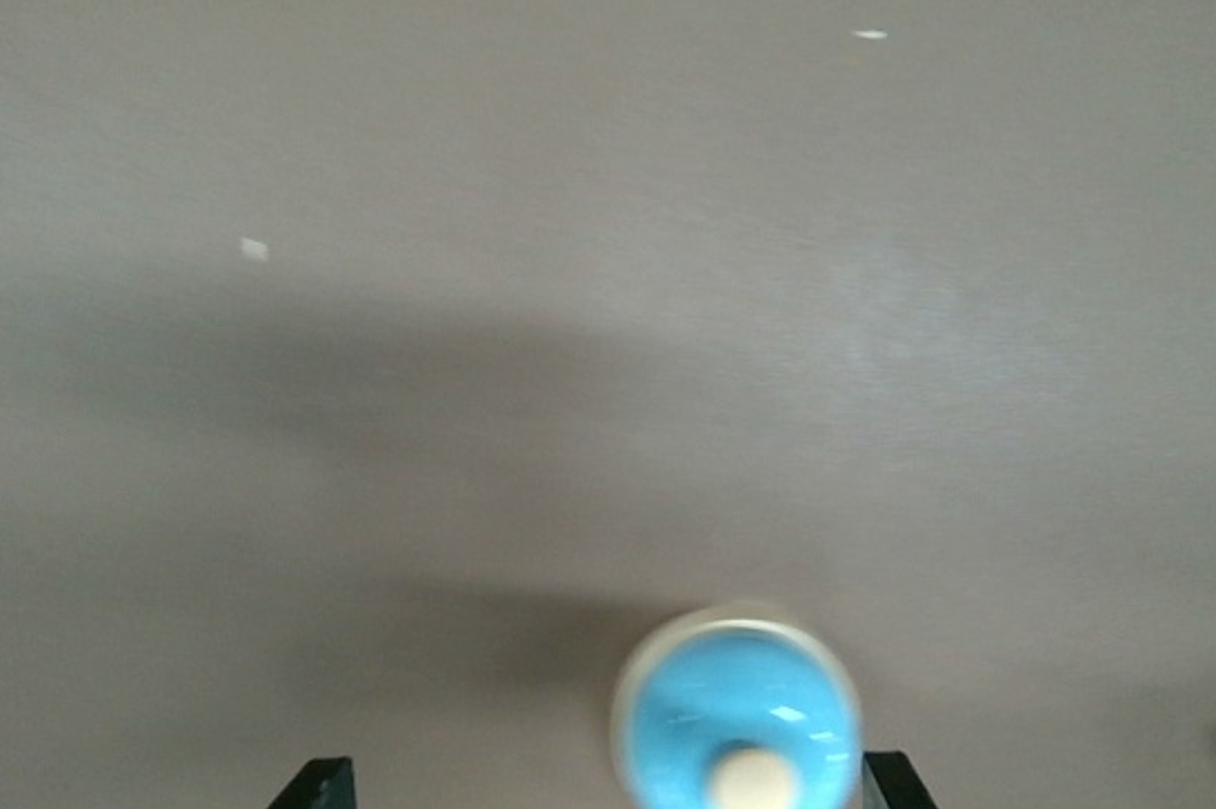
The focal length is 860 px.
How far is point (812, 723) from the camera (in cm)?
20.6
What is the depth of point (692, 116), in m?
0.219
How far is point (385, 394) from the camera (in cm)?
22.4
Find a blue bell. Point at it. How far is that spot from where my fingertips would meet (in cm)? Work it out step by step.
Where the fingertips would meet: pixel (608, 770), depth ≈ 16.4 cm
Blue bell: pixel (739, 734), depth ≈ 20.2 cm
Forward = object depth − fingertip depth = 20.2 − 16.4 = 3.8 cm
Right of the fingertips ≈ 2.8 cm
Down from the fingertips ≈ 0.6 cm
Distance = √(forward² + right² + down²) = √(3.8² + 2.8² + 0.6²) = 4.8 cm
